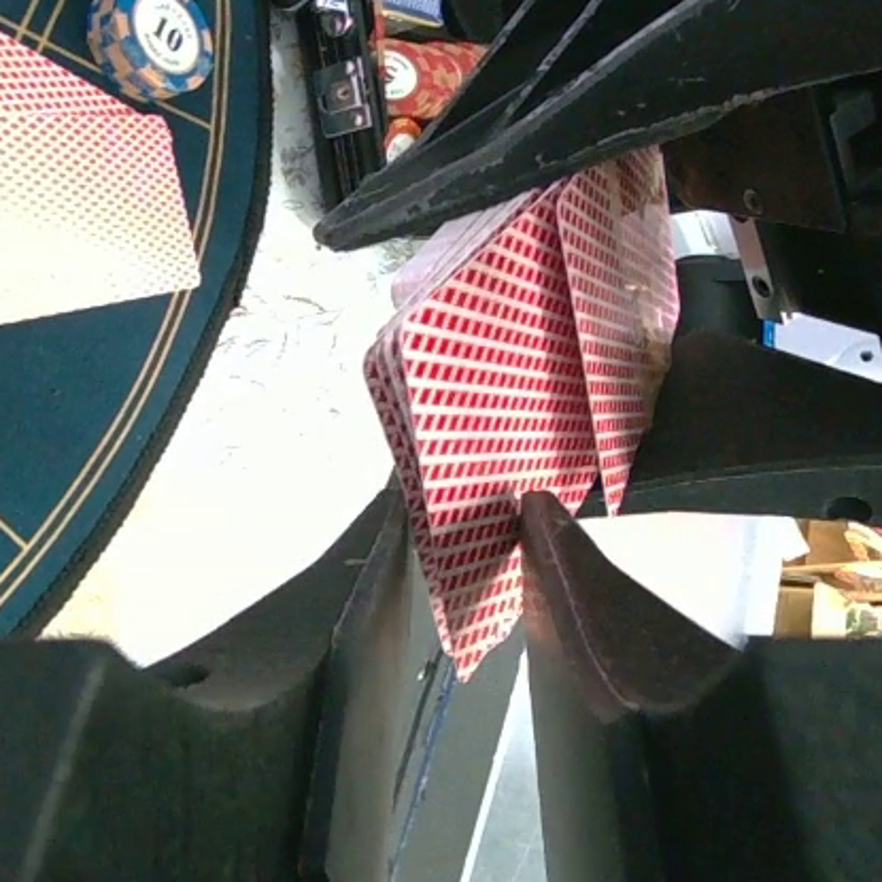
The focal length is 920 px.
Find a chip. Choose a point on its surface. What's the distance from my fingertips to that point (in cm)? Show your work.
Where the fingertips would meet: at (469, 497), depth ~ 14.9 cm
Chip: at (149, 37), depth ~ 31.0 cm
Ahead = object depth - fingertip depth = 31.0 - 14.9 = 16.1 cm
Right of the fingertips ~ -11.1 cm
Down from the fingertips ~ -13.6 cm
Distance = sqrt(ahead**2 + right**2 + down**2) = sqrt(16.1**2 + (-11.1)**2 + (-13.6)**2) = 23.8 cm
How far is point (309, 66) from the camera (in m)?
0.391
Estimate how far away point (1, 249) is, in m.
0.278
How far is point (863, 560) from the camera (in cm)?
339.3
